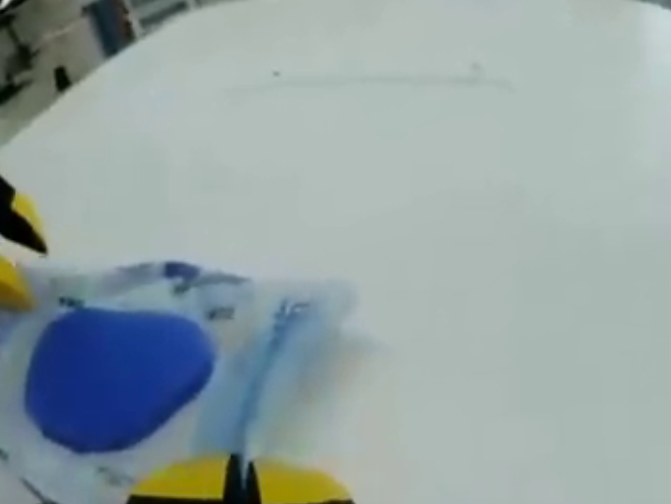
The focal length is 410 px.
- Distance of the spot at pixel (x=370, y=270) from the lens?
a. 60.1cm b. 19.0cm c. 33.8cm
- b. 19.0cm
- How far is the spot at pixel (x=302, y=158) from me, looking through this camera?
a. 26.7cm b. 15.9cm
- a. 26.7cm
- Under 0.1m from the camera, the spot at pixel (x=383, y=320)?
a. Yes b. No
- b. No
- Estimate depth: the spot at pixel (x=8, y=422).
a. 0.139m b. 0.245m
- a. 0.139m
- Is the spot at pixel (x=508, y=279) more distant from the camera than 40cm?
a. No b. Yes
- a. No
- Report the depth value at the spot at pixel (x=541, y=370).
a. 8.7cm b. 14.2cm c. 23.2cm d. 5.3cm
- b. 14.2cm
